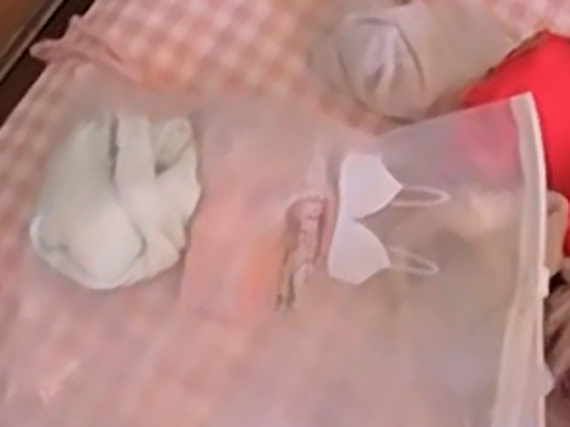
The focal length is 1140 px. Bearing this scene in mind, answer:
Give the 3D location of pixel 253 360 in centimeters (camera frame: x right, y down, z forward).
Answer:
(-1.4, 6.6, 52.3)

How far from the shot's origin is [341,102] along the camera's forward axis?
551mm

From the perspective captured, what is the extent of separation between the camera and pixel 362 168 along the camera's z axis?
1.527ft

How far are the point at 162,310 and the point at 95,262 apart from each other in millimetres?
50

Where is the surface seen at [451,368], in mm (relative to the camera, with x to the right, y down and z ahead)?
(73, 68, 506)

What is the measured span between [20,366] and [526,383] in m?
0.213

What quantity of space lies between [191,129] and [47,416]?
140mm

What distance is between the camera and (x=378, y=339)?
515mm

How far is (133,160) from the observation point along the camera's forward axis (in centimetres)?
49.8

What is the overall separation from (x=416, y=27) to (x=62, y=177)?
17.4 centimetres

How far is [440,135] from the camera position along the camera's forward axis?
1.583 feet

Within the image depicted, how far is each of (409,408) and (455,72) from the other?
152 millimetres

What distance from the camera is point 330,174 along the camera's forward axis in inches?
18.68

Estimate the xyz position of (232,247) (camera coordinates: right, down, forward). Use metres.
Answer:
(-0.023, 0.015, 0.504)

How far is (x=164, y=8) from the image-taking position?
56.2 centimetres

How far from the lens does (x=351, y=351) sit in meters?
0.517

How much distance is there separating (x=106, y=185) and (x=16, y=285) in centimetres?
6.9

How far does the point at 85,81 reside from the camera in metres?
0.549
